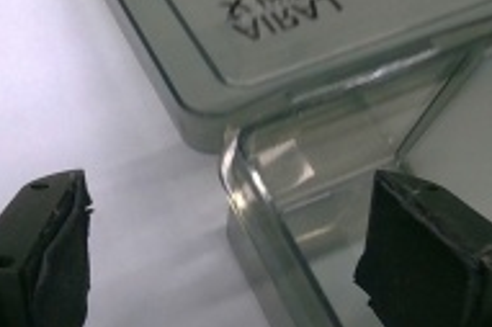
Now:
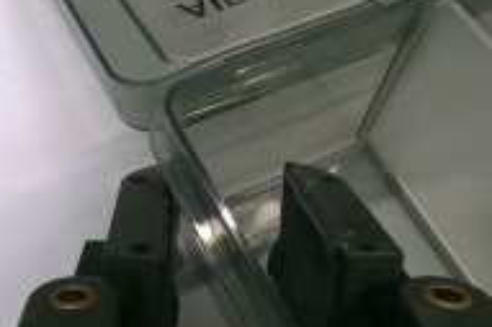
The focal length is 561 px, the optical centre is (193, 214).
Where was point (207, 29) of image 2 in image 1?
[262, 53]
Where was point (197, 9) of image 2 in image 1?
[252, 31]
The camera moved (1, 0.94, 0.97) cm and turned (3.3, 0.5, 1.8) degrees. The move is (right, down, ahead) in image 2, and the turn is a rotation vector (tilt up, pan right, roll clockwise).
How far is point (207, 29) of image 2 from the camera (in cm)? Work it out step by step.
Match in image 1: (262, 53)
Lens distortion: small
Without the rotation = (262, 53) rotated by (-3.3, -0.5, -1.8) degrees = (252, 86)
Parallax in y = 86 - 29 = 57 px
Pixels from centre = 86 - 214 = -128 px
Depth = (focal length · move down - pixels from centre · move ahead) / parallax = (561 · 0.94 - (-128) · 0.97) / 57 = (527.34 - (-124.16)) / 57 = 651.5 / 57 = 11.4 cm
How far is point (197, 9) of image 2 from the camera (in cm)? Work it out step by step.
Match in image 1: (252, 31)
Lens distortion: small
Without the rotation = (252, 31) rotated by (-3.3, -0.5, -1.8) degrees = (241, 65)
Parallax in y = 65 - 9 = 56 px
Pixels from centre = 65 - 214 = -149 px
Depth = (focal length · move down - pixels from centre · move ahead) / parallax = (561 · 0.94 - (-149) · 0.97) / 56 = (527.34 - (-144.53)) / 56 = 671.87 / 56 = 12.0 cm
